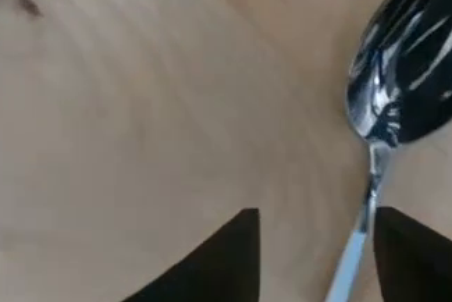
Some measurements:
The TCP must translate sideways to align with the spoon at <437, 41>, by 24 millimetres to the right.
